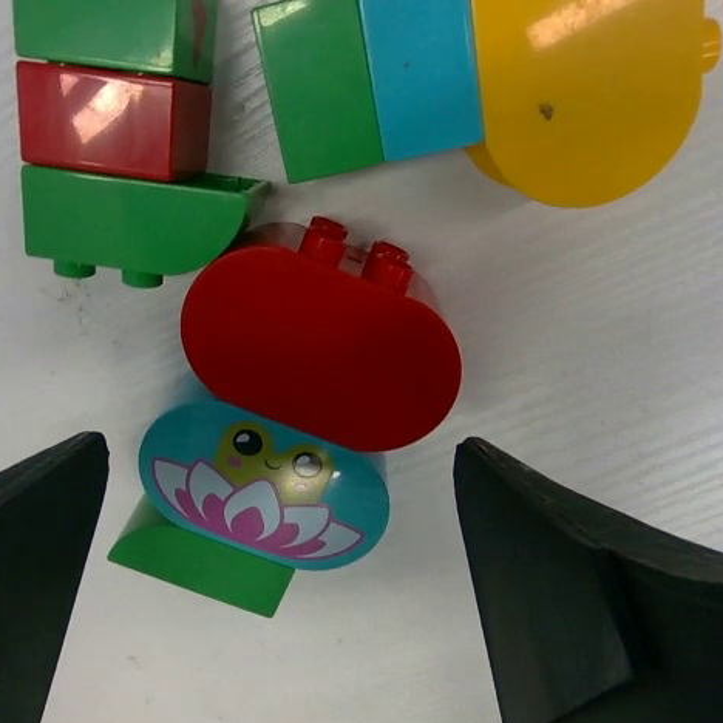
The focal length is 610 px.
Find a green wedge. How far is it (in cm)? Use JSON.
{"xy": [196, 560], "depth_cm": 15.6}
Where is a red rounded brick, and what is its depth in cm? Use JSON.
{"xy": [320, 346], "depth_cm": 13.0}
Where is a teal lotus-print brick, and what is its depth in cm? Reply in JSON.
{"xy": [266, 492], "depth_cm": 14.6}
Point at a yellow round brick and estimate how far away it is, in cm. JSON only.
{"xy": [583, 93], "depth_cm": 10.7}
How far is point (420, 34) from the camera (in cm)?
10.6
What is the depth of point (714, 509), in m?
0.173
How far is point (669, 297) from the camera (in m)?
0.150
